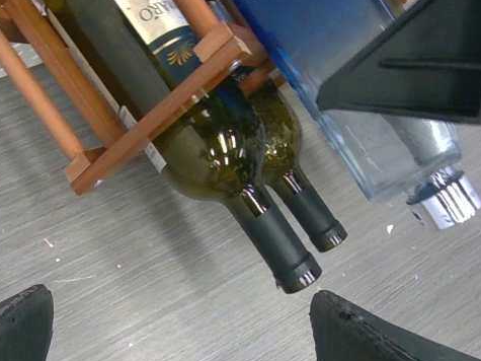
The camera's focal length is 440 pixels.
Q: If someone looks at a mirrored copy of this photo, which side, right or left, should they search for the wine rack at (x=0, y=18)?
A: Right.
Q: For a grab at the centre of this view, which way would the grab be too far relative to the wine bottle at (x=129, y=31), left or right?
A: Right.
